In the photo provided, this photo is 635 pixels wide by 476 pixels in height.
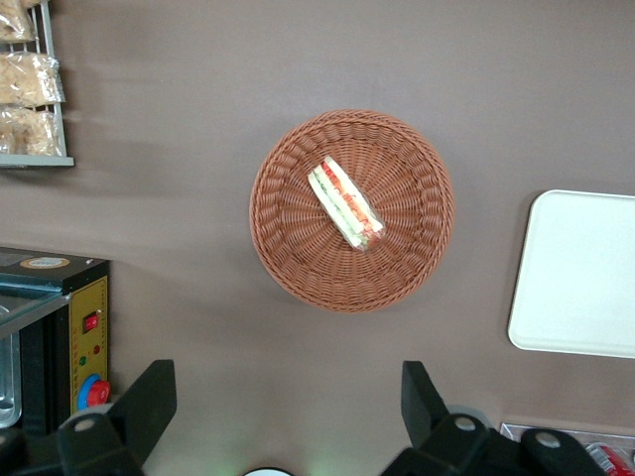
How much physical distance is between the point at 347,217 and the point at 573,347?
1.521ft

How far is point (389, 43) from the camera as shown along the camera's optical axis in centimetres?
56.0

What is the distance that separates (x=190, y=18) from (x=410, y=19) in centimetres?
32.0

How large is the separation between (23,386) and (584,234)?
85.9 cm

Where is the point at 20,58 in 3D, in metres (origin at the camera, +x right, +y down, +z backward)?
(-0.423, -0.262, -0.543)

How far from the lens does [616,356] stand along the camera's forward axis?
2.108ft

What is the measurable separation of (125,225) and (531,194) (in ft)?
2.123

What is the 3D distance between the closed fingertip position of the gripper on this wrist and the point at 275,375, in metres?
0.536

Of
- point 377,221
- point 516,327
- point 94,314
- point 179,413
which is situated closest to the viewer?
point 377,221

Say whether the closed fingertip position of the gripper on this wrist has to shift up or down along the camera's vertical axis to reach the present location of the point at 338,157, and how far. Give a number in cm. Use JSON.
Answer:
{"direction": "up", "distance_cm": 18.2}

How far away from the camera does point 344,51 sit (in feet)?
1.849

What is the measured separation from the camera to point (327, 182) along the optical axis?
542mm

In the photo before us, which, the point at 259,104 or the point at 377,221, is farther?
the point at 259,104

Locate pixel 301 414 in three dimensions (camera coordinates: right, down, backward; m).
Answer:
(-0.034, 0.302, -0.679)

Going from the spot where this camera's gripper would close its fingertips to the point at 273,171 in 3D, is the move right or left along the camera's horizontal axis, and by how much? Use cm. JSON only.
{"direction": "left", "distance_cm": 5.5}

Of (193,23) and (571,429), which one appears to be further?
(571,429)

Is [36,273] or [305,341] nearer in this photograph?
[36,273]

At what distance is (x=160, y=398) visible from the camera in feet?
0.442

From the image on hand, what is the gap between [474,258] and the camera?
619 mm

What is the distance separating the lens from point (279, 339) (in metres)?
0.653

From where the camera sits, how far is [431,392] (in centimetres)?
12.1

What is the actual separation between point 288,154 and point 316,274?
0.190 m

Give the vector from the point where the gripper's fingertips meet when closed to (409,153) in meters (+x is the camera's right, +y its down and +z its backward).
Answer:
(0.141, -0.182, -0.392)

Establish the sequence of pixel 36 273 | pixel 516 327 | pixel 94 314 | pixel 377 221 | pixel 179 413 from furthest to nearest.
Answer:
pixel 179 413 > pixel 516 327 > pixel 94 314 > pixel 36 273 > pixel 377 221

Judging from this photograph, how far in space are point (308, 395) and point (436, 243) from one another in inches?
13.54

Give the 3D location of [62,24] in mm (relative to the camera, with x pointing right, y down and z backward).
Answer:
(-381, -323, -565)

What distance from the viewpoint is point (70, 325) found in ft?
1.767
